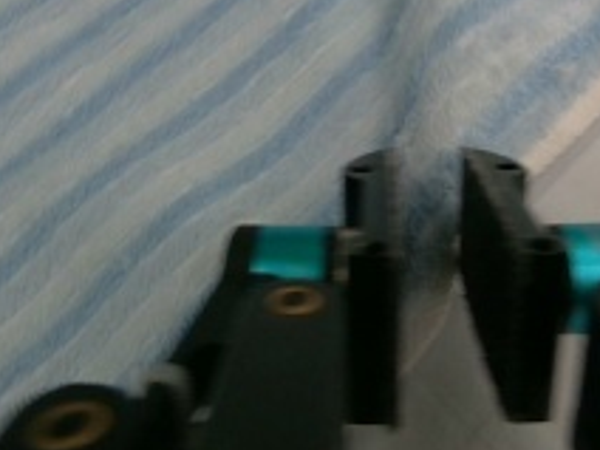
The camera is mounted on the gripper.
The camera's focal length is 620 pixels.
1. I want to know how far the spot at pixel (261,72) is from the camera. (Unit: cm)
13.6 cm
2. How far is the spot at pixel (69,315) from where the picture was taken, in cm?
12.2 cm
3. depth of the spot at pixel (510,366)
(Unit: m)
0.076 m
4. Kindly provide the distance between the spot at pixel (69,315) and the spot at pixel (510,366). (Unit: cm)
8.3 cm
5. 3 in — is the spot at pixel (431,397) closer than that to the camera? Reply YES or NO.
NO
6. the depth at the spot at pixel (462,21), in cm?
11.8 cm
